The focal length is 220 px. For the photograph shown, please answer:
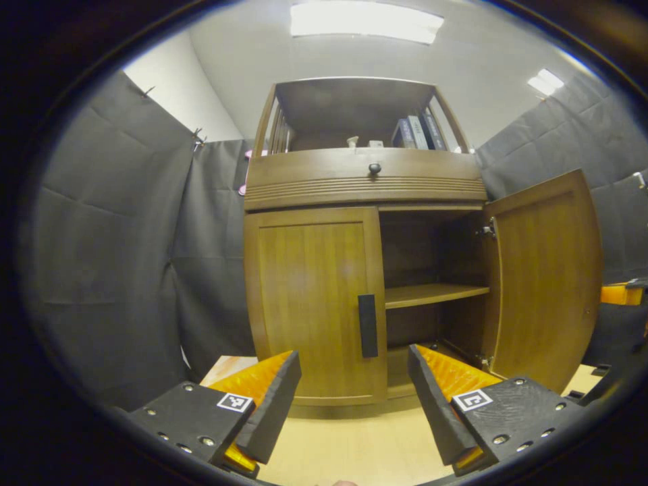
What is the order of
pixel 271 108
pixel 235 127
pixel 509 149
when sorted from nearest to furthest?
pixel 271 108, pixel 509 149, pixel 235 127

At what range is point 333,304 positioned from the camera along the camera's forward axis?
42.3 cm

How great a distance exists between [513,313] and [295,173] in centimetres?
60.4

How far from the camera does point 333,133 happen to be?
0.88 m

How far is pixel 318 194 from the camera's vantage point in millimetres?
455

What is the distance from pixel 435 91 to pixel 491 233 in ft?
2.19

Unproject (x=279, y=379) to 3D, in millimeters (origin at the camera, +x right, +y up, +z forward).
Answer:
(-32, -96, 109)

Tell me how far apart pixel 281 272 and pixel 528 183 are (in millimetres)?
1369

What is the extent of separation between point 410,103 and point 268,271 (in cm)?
89.0

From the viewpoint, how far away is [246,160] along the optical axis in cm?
120.0

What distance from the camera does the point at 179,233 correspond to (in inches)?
37.42

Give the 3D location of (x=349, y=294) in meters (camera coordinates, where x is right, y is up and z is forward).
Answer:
(0.051, -0.119, 0.423)

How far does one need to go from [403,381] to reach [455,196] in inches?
22.79

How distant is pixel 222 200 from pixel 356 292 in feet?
3.24

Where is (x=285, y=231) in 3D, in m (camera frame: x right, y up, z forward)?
(-0.081, 0.028, 0.444)

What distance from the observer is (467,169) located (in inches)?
17.30

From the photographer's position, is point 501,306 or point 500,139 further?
point 500,139

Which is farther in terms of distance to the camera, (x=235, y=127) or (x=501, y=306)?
(x=235, y=127)

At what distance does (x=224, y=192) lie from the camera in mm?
1100

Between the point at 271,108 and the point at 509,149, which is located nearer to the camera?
the point at 271,108

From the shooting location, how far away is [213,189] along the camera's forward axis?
108.7cm

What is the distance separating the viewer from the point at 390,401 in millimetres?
400

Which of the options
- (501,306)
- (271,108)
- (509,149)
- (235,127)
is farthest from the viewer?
(235,127)
